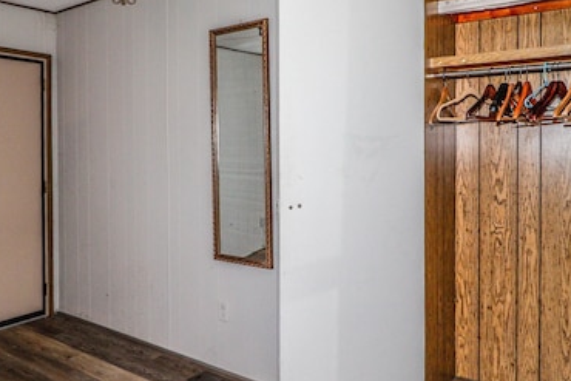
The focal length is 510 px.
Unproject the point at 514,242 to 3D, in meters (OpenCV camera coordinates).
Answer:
(1.25, 0.29, 2.79)

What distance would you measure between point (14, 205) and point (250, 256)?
7.12 ft

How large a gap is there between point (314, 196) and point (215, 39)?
56.2 inches

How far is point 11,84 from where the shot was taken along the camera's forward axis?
12.8 feet

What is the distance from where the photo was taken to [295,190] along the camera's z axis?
7.04ft

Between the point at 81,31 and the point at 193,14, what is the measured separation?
4.28ft

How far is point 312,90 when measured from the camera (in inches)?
85.1

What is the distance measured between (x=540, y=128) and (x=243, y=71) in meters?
1.66

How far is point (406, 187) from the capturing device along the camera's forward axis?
2.31 m

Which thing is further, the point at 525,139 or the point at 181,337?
the point at 181,337

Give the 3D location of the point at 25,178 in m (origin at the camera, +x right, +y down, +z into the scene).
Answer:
(-2.07, -0.10, 4.02)

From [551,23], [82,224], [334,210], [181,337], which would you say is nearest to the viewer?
[334,210]

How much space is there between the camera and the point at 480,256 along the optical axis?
288cm

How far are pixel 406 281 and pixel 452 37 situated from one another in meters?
1.40

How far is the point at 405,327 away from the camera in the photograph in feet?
7.65

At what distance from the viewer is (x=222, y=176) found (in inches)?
121

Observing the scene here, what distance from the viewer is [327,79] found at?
7.14ft

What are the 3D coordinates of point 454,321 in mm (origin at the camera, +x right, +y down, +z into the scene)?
(977, 759, 2951)

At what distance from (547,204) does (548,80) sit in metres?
0.64

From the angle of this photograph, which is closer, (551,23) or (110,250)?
(551,23)

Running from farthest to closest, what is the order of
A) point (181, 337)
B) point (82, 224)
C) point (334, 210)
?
1. point (82, 224)
2. point (181, 337)
3. point (334, 210)

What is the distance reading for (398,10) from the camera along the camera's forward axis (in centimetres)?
227

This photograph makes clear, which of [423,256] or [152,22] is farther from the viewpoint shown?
[152,22]
